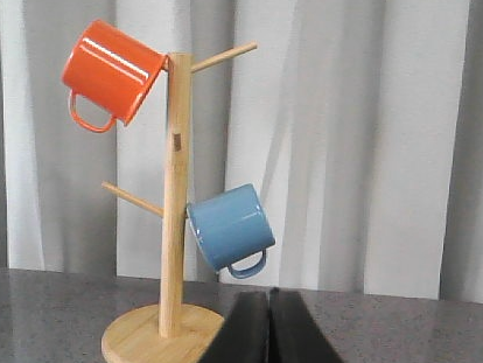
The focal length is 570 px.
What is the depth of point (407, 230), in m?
0.70
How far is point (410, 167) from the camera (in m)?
0.68
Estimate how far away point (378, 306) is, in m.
0.70
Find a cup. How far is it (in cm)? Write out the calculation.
Pixel: (112, 68)
Opposite edges: (68, 60), (142, 101)
Size in pixels = sqrt((142 - 68)**2 + (101 - 60)**2) = 85 px
True size ~ 6.9 cm
Distance from the camera = focal length * true size / size in pixels = 570 * 6.9 / 85 = 46.3 cm
